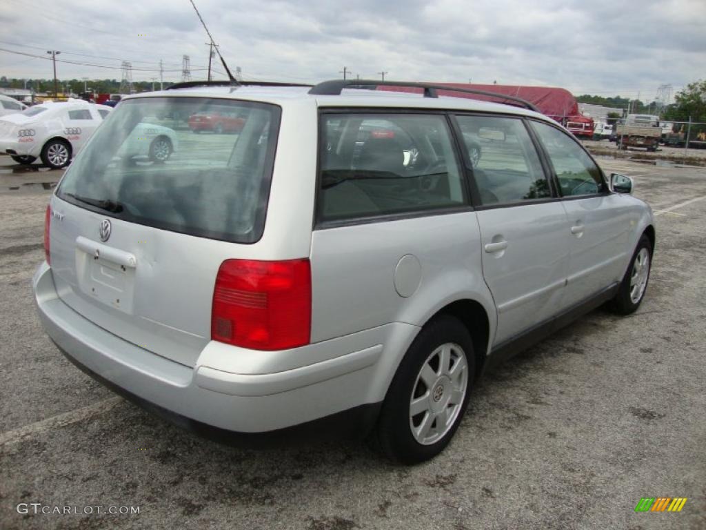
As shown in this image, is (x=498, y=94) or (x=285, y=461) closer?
(x=285, y=461)

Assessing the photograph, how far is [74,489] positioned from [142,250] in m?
1.05

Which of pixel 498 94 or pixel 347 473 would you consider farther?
pixel 498 94

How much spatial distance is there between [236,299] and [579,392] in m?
2.37

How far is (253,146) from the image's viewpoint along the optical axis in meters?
2.19

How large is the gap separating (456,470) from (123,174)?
1.97 m

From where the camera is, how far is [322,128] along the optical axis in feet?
7.46

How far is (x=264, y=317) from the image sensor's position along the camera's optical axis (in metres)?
2.00

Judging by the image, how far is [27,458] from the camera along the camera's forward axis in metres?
2.63

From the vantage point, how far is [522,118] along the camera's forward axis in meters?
3.47

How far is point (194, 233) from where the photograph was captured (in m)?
2.12

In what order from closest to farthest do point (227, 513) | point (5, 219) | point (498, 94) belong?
1. point (227, 513)
2. point (498, 94)
3. point (5, 219)

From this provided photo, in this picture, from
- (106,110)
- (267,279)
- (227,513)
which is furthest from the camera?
(106,110)

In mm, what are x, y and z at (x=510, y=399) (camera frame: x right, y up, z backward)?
(894, -765, -3391)

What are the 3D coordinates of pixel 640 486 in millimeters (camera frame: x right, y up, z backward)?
(1257, -965, -2609)

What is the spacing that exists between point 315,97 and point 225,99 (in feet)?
1.22

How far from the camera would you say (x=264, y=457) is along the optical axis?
2.72 metres

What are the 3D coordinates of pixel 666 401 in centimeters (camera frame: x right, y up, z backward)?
(179, -78, -341)

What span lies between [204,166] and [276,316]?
0.74m

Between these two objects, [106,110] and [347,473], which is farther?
[106,110]

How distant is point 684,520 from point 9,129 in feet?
48.5

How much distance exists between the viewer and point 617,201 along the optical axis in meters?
4.25

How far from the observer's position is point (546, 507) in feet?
8.04
